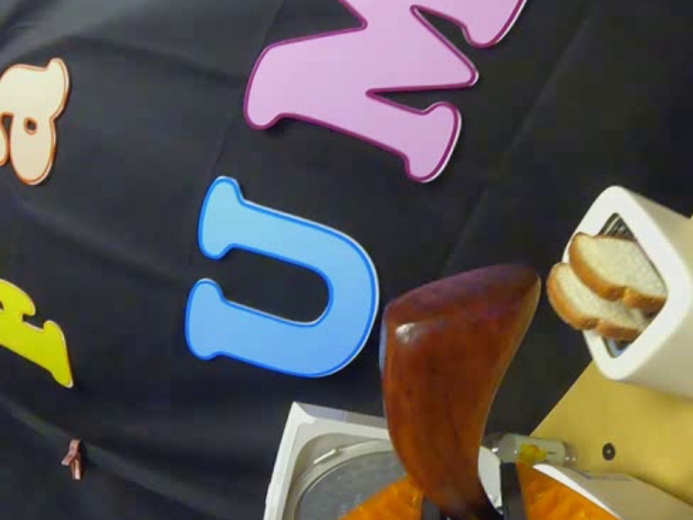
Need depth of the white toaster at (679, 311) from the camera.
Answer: 0.272 meters
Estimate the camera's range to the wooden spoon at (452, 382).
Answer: 0.088 meters
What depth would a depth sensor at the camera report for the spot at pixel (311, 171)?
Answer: 0.637 meters
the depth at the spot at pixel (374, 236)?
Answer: 0.662 meters
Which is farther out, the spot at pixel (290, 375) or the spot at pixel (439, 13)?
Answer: the spot at pixel (290, 375)
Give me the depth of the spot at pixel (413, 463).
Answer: 0.097 meters
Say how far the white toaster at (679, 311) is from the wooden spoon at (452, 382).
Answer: 0.292 meters
